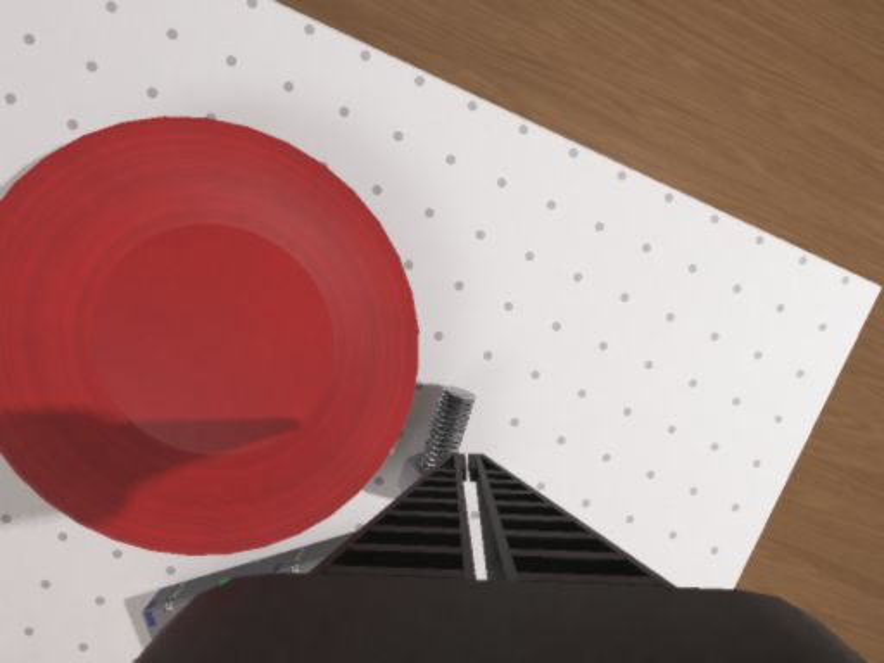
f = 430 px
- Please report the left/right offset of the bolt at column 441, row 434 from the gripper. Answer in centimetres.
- Measured left/right from the fingertips, the bolt at column 441, row 434 sits 1.0 cm to the left.
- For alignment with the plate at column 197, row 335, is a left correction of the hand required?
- Yes.
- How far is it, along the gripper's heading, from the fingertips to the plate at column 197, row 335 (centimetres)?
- The axial distance from the jaws to the plate at column 197, row 335 is 7.7 cm.
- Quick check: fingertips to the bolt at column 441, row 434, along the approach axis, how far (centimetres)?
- The bolt at column 441, row 434 lies ahead of the gripper tips, along the gripper axis, by 7.0 cm.
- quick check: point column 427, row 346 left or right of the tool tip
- Relative to my fingers, point column 427, row 346 is on my left.
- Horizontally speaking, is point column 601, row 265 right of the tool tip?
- Yes.
